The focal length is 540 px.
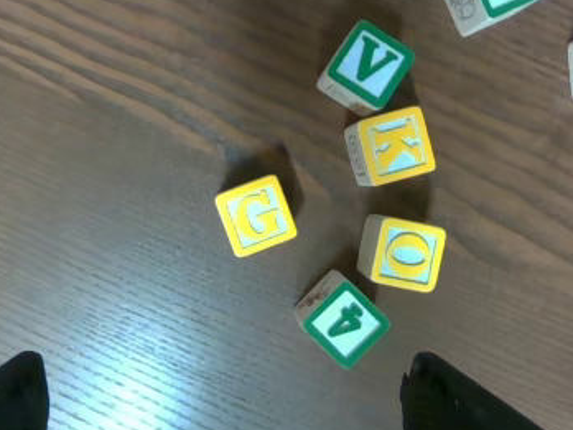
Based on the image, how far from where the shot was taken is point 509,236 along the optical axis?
0.936 feet

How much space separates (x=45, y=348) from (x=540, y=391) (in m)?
0.25

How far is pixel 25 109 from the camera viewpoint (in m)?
0.26

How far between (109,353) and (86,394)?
2.5 centimetres

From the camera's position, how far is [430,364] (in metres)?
0.09

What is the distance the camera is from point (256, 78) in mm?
267

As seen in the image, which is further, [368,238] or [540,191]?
[540,191]

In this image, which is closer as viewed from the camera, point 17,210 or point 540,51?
point 17,210

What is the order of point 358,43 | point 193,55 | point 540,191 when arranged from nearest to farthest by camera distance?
point 358,43, point 193,55, point 540,191

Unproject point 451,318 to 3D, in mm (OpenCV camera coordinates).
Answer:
(82, 52, 285)

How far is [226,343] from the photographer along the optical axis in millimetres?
273

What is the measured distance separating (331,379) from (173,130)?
0.491 feet

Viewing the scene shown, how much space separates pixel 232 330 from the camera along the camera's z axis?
273 mm

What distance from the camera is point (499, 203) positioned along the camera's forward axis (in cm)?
28.4

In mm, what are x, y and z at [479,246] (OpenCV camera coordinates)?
(96, 15, 284)

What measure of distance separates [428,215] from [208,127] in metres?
0.12

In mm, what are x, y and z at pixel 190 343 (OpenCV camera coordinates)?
(-50, 65, 272)

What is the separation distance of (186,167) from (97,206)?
0.05 meters

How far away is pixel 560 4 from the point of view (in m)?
0.28

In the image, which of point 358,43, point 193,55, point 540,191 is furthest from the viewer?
point 540,191

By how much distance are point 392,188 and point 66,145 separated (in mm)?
166

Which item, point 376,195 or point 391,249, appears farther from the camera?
point 376,195

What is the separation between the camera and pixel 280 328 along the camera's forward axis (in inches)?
10.86
